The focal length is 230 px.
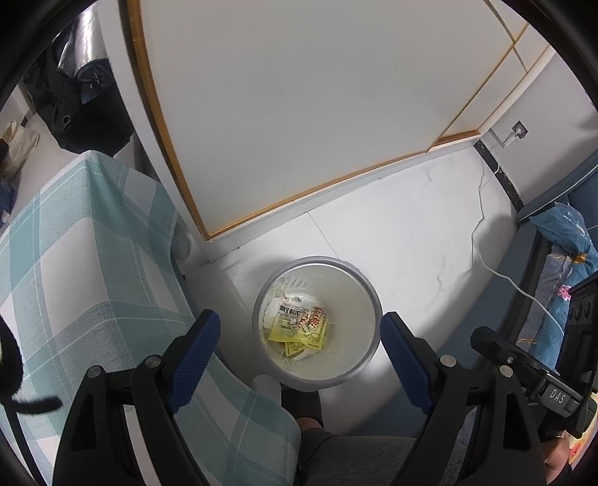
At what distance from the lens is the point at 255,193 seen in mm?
411

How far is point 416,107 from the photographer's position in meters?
0.39

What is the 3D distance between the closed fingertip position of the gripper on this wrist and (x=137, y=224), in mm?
203

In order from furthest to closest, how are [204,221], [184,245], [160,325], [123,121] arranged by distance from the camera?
[184,245] > [204,221] > [123,121] > [160,325]

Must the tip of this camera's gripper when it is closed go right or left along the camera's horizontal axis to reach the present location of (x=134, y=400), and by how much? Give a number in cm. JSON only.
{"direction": "left", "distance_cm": 5.0}

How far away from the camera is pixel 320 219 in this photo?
63.4 centimetres

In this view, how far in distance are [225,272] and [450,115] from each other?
81.2 centimetres

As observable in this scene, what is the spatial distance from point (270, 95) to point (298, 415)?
1.709 feet

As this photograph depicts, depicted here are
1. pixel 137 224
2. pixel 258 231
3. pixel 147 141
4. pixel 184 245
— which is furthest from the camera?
pixel 258 231

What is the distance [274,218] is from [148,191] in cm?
31.4

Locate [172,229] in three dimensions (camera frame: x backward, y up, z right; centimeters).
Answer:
(-35.4, 4.3, -21.5)

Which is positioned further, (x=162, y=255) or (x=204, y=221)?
(x=204, y=221)

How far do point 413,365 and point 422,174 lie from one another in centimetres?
91.0

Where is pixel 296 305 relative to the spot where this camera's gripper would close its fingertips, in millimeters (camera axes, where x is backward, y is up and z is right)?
(-380, -79, -3)

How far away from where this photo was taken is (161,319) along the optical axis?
163 mm

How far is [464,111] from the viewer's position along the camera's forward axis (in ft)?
1.68

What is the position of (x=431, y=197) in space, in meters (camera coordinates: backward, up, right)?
(-0.740, 0.214, 0.503)

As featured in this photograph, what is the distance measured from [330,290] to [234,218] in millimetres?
243

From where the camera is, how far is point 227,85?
179 mm

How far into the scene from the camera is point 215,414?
6.07 inches

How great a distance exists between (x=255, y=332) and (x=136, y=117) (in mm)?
318

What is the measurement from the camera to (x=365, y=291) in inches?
14.79

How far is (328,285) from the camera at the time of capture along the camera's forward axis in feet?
1.45

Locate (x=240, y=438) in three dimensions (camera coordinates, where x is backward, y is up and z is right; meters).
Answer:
(-0.156, -0.167, -0.052)

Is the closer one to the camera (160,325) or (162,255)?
(160,325)

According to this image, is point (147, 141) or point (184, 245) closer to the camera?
point (147, 141)

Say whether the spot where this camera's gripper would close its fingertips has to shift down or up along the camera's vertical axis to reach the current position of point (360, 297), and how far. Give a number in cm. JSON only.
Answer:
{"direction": "down", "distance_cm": 4.0}
